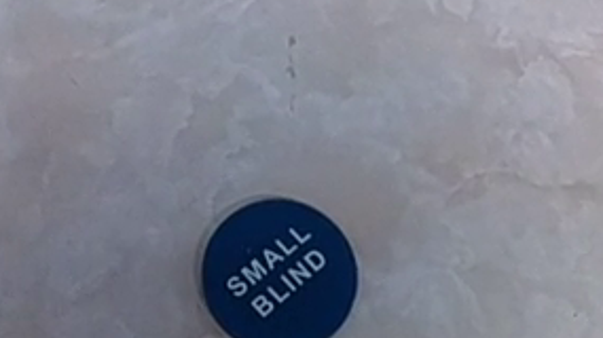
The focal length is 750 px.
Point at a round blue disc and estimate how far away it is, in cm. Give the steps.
Pixel: (280, 271)
Endpoints: (202, 276), (356, 276)
Span in the image = 356 − 202 = 154 px
Real span ≈ 4.8 cm
Depth = focal length × real span ÷ span in the image = 750 × 4.8 ÷ 154 = 23.4 cm
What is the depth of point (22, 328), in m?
0.203
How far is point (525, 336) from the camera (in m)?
0.247
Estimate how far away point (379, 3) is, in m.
0.272
